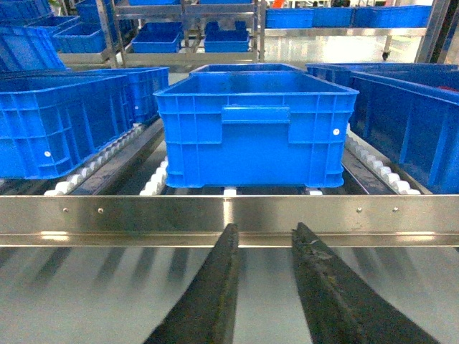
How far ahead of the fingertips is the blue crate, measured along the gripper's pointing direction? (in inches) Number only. 14.4
